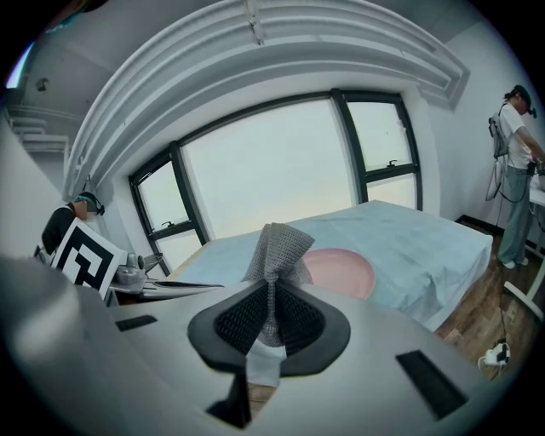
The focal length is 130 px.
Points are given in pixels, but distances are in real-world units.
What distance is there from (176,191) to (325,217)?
1554mm

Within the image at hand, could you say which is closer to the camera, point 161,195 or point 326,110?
point 326,110

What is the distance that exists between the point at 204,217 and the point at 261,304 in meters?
1.441

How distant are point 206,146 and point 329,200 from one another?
1.339 m

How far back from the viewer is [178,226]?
135.4 centimetres

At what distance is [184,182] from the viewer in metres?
1.154

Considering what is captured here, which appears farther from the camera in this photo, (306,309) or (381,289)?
(381,289)

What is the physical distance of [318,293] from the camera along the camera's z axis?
0.074 meters

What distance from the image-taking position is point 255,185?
118.6cm

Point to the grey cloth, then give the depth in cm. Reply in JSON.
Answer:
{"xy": [278, 249], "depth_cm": 10.3}

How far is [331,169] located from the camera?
3.537ft

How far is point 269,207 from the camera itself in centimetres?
122.5

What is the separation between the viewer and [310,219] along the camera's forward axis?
849 mm

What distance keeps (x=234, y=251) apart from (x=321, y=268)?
48.1 centimetres

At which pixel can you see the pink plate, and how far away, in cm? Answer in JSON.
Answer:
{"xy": [341, 272], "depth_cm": 32.0}

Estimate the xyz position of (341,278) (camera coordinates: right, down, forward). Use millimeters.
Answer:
(188, 166, 300)

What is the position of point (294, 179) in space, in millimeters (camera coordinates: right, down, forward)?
(202, -340, 1137)

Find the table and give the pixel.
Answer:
(417, 243)

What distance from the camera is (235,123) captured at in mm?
1053

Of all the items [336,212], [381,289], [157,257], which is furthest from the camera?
[157,257]
